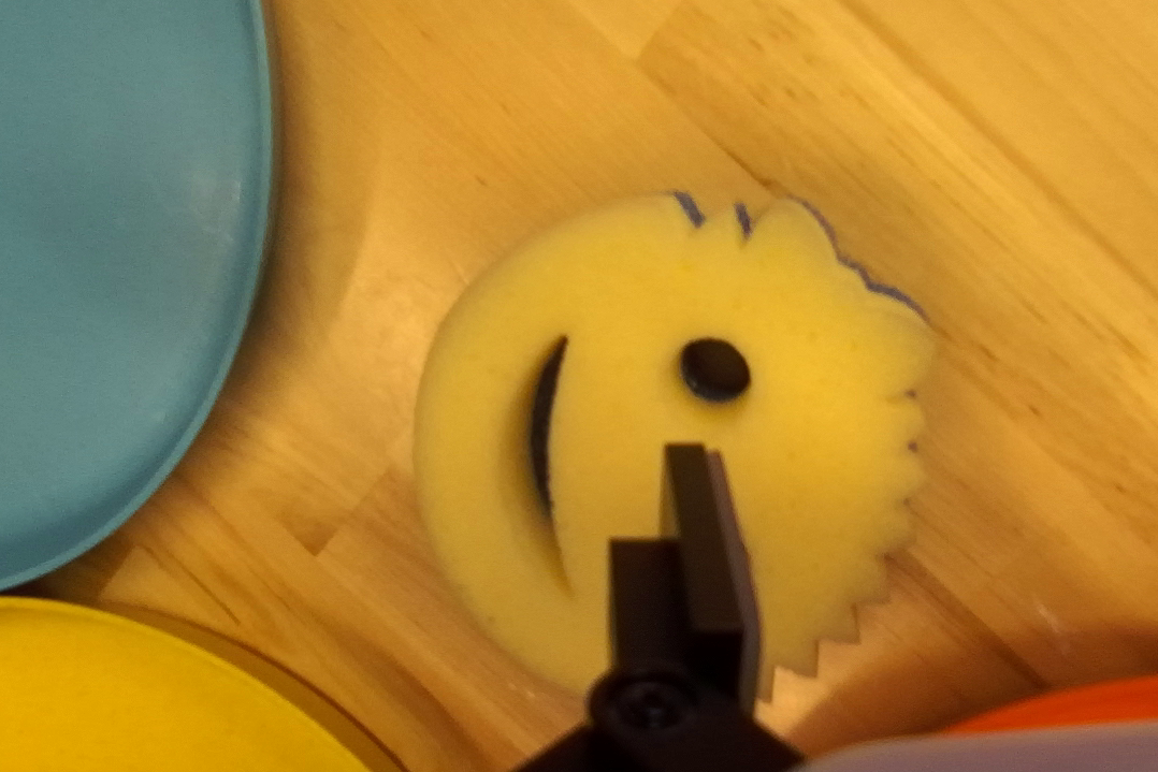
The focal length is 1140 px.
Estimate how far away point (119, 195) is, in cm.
27.2
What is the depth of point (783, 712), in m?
0.27
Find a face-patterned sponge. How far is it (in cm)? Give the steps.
Position in the image: (510, 404)
Opposite edges: (415, 435), (917, 454)
Span in the image = √((917 - 415)² + (454 - 435)²) = 502 px
Real span ≈ 9.8 cm
Depth = focal length · real span / span in the image = 1140 · 9.8 / 502 = 22.3 cm
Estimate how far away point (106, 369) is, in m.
0.28
